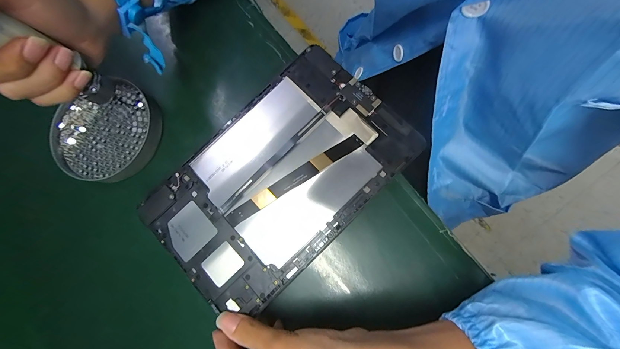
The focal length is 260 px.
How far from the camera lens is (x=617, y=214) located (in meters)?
0.95

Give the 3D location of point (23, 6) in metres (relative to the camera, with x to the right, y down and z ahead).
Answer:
(-0.174, -0.102, 0.159)

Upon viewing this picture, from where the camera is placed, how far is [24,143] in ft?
1.48

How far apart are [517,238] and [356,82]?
3.349ft

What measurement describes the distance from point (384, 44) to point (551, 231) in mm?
1165

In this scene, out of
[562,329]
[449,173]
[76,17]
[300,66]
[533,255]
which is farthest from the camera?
[533,255]

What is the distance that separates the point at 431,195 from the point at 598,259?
18.7 centimetres

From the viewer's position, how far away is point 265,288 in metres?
0.23

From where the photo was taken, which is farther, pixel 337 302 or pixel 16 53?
pixel 337 302

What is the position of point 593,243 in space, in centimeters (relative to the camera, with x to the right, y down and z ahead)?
(24.0, 5.8, 22.1)

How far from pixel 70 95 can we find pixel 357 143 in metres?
0.23

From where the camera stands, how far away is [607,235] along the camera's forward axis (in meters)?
0.22

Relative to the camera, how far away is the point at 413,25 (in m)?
0.29

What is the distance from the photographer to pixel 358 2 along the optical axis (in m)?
1.25

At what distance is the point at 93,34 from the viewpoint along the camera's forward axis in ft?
0.69

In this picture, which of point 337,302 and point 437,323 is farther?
point 337,302

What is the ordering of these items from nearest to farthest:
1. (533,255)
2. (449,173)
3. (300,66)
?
1. (300,66)
2. (449,173)
3. (533,255)

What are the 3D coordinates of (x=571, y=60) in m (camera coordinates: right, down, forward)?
(0.179, -0.078, 0.179)

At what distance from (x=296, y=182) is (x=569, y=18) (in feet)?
0.74

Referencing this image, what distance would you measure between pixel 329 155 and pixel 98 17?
8.68 inches

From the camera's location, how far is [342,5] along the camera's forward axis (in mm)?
1231

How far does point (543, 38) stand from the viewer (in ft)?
0.63

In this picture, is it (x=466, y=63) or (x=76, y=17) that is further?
(x=466, y=63)
